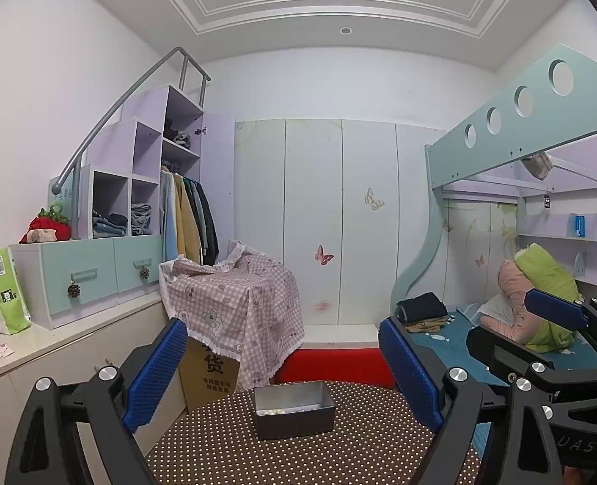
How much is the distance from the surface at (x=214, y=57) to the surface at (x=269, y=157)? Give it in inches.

Around 46 in.

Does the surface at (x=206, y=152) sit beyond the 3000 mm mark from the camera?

No.

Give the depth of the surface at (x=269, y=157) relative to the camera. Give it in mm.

Around 1800 mm.

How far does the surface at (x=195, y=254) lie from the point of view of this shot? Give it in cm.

Around 143 cm.

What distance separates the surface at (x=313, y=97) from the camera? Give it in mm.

Around 1775 mm.

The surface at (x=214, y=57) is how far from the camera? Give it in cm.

Around 181 cm.

